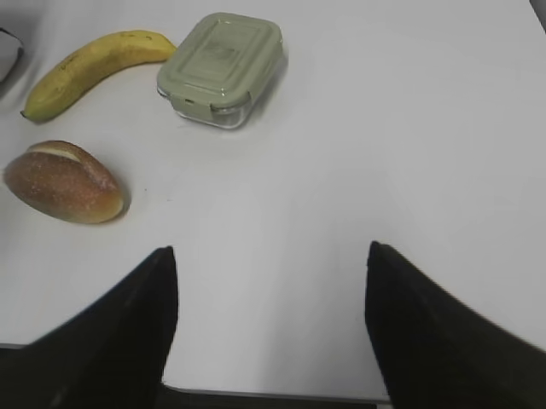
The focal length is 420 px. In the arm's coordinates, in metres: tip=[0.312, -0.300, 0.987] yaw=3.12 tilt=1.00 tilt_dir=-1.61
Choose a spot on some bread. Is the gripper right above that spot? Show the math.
Bread: at (62, 182)
Where the gripper would land: (257, 391)
Offset right in the image ≈ -0.170 m
Offset up in the image ≈ 0.162 m
Image right, in the arm's axes = (cos(yaw), sin(yaw)) = (cos(3.12), sin(3.12)) = (-1.000, 0.022)
Image up, in the arm's axes = (-sin(yaw), cos(yaw)) = (-0.022, -1.000)
Move = offset right · image right + offset up · image up = -0.170 · (-1.000, 0.022) + 0.162 · (-0.022, -1.000) = (0.166, -0.166) m
Target = tip + move = (0.312, -0.300) + (0.166, -0.166) = (0.478, -0.466) m
Length of the move = √(0.166² + (-0.166)²) = 0.235 m
Lined up (within 0.02 m)? 0.235 ≥ 0.02, so no
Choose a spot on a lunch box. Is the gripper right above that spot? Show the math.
Lunch box: at (222, 63)
Where the gripper would land: (257, 391)
Offset right in the image ≈ -0.039 m
Offset up in the image ≈ 0.304 m
Image right, in the arm's axes = (cos(yaw), sin(yaw)) = (cos(3.12), sin(3.12)) = (-1.000, 0.022)
Image up, in the arm's axes = (-sin(yaw), cos(yaw)) = (-0.022, -1.000)
Move = offset right · image right + offset up · image up = -0.039 · (-1.000, 0.022) + 0.304 · (-0.022, -1.000) = (0.032, -0.305) m
Target = tip + move = (0.312, -0.300) + (0.032, -0.305) = (0.344, -0.605) m
Length of the move = √(0.032² + (-0.305)²) = 0.307 m
Lined up (within 0.02 m)? 0.307 ≥ 0.02, so no
